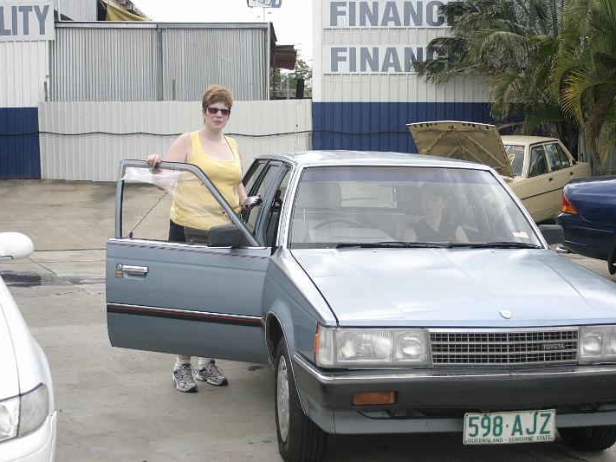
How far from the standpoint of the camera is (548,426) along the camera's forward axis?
4.11 meters

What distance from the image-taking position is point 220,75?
19060 mm

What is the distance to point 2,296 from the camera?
12.8 feet

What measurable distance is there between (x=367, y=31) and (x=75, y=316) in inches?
449

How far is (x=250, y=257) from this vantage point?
17.1 ft

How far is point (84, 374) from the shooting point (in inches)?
252

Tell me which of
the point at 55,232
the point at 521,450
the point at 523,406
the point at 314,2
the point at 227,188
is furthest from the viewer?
the point at 314,2

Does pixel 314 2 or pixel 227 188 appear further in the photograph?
pixel 314 2

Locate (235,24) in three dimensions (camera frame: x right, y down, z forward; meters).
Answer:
(-1.44, -4.09, 18.87)

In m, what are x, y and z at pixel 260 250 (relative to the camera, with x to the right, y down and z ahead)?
(-0.26, 0.10, 5.21)

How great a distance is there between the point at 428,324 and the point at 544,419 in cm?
67

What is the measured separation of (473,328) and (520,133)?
1338cm

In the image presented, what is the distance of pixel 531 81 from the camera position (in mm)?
15680

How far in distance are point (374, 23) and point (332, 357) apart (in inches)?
591

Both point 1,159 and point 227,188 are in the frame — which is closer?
point 227,188

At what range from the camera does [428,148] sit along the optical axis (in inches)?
500

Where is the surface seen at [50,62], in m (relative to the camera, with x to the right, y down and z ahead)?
(-5.09, -3.32, 18.88)

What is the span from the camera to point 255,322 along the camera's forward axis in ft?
16.8

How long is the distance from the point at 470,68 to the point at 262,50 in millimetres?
4180

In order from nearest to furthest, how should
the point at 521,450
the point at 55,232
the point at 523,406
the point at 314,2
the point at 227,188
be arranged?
1. the point at 523,406
2. the point at 521,450
3. the point at 227,188
4. the point at 55,232
5. the point at 314,2

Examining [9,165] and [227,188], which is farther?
[9,165]

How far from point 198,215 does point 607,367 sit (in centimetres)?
269

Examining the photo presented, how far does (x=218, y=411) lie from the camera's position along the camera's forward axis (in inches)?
220
